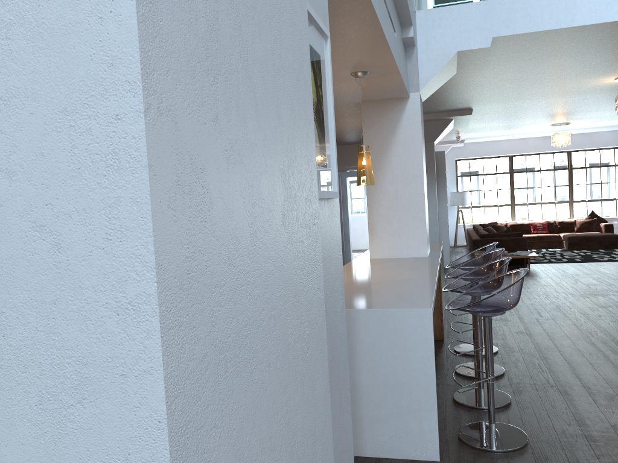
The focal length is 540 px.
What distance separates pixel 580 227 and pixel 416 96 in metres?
10.2

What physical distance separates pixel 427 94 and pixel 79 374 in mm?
5846

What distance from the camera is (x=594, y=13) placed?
16.3 ft

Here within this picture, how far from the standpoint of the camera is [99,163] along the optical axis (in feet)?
1.52

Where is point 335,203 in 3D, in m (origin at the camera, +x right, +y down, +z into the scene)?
(0.08, -0.09, 1.66)

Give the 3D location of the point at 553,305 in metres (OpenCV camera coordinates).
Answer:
(3.12, 0.94, 6.84)

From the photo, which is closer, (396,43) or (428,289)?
(428,289)

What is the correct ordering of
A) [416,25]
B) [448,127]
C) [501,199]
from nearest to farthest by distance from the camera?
[416,25], [448,127], [501,199]

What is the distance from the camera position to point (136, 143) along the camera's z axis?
452 millimetres

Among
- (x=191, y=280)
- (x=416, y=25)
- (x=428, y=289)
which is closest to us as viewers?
(x=191, y=280)

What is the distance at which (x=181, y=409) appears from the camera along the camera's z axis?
0.49 meters

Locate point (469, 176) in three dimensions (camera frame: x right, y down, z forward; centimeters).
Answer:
(477, -164, 1587)

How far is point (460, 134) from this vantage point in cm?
1323

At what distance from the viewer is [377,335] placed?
3017 mm

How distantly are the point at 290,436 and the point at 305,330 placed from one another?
0.17m

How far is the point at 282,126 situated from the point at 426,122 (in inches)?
383

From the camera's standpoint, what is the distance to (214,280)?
0.57 meters

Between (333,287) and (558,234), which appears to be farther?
(558,234)

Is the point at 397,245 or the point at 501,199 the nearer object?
the point at 397,245

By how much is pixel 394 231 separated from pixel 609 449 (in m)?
2.96

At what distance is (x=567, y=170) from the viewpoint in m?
15.2

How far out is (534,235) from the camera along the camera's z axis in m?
13.7

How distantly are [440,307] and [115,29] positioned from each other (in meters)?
5.30
